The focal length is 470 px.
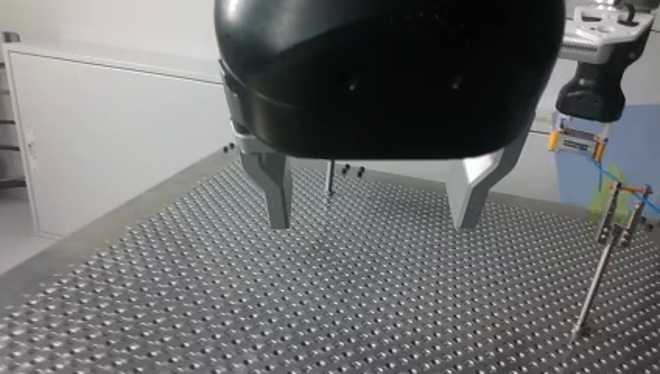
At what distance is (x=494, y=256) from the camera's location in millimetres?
644

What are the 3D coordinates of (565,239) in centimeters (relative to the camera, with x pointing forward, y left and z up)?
(72.0, -34.9, -5.7)

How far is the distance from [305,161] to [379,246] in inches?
13.32

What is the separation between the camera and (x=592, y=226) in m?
0.779

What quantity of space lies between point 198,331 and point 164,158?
1245 millimetres

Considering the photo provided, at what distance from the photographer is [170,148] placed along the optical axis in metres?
1.554

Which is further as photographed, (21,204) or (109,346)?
(21,204)

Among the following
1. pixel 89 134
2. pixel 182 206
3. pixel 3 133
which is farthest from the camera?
pixel 3 133

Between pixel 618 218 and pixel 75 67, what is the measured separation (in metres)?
1.569

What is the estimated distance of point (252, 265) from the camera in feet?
1.817

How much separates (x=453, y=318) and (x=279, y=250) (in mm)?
225

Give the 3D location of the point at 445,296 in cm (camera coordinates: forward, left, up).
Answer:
(54.0, -12.6, -10.8)

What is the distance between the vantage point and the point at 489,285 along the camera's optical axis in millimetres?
573

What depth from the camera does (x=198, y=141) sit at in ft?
4.977

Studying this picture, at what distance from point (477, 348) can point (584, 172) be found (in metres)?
0.790

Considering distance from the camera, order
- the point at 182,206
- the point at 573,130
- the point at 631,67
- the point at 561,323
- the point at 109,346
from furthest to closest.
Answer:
1. the point at 631,67
2. the point at 182,206
3. the point at 573,130
4. the point at 561,323
5. the point at 109,346

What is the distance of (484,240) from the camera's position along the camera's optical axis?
686 millimetres

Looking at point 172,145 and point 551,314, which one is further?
point 172,145

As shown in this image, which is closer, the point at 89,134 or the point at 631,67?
the point at 631,67

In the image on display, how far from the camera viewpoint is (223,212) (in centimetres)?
67.3

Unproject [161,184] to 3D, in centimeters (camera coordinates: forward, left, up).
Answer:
(74.0, 27.2, 2.7)

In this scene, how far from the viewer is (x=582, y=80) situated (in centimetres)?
55.5

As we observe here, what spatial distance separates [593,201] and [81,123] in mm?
1543
